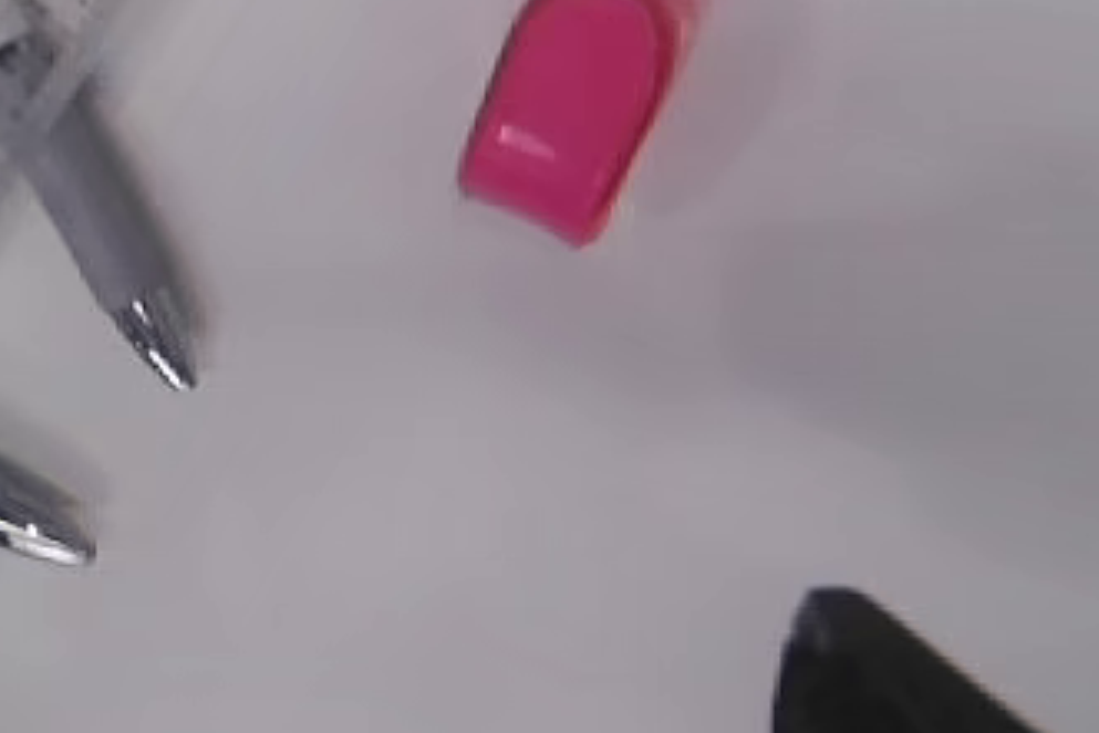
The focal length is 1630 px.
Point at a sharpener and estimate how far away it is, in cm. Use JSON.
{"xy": [576, 111], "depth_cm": 18.2}
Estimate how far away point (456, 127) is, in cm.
22.3
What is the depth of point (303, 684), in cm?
26.1
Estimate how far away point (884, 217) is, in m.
0.212
